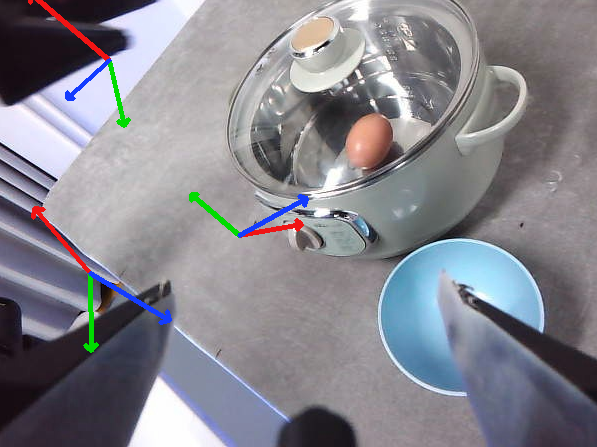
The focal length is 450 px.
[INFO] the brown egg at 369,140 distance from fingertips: 30.1 centimetres.
